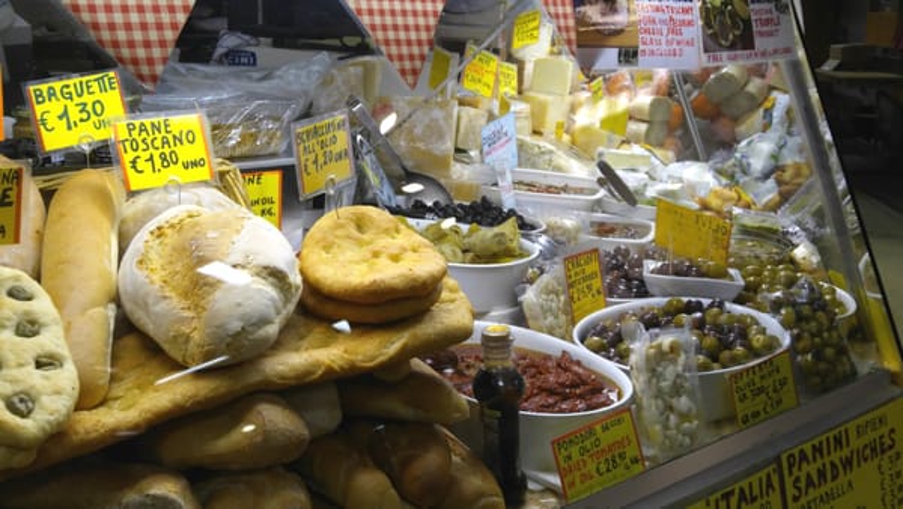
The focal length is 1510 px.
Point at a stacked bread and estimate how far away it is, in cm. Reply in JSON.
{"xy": [367, 267], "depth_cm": 188.4}
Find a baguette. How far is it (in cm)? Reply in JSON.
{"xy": [86, 271], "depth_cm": 177.9}
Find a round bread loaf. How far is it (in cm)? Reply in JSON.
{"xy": [209, 283], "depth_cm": 174.6}
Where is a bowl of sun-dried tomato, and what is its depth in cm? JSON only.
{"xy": [545, 393], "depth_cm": 218.4}
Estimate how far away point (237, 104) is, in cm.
251.4
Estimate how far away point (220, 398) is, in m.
1.74
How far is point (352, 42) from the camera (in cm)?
271.6
